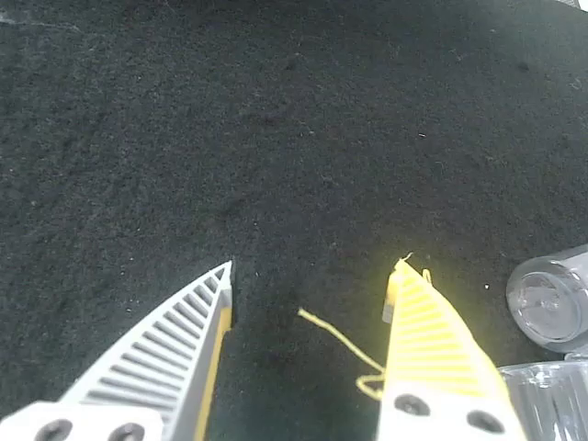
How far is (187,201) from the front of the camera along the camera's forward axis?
189mm

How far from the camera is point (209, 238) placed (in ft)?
0.60

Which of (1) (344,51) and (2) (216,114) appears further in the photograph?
(1) (344,51)

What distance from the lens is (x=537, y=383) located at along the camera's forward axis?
16.5cm

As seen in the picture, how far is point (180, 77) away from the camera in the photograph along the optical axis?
0.22 meters

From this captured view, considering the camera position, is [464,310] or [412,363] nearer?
[412,363]

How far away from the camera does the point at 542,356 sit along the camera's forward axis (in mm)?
195

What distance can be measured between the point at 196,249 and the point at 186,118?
7.2 cm

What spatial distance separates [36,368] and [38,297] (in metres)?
0.03

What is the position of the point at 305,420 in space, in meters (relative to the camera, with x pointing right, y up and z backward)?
(0.008, -0.078, -0.160)

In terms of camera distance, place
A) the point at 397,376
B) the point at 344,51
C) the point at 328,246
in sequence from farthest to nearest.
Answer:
the point at 344,51 → the point at 328,246 → the point at 397,376

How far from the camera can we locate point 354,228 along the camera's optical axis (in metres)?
0.20

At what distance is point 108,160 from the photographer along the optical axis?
189 mm

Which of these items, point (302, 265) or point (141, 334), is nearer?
point (141, 334)

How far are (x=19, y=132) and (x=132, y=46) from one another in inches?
2.95

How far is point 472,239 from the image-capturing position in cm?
21.9

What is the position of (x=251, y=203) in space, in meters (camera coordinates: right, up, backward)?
(-0.015, 0.006, -0.197)

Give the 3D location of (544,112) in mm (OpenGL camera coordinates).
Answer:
(177, 70, -283)

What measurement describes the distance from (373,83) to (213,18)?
0.340 feet

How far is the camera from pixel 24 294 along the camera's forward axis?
0.512 ft

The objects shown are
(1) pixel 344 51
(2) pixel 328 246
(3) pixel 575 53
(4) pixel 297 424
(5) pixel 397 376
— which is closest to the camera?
(5) pixel 397 376

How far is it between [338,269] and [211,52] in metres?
0.14

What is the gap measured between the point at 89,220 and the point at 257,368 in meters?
0.09
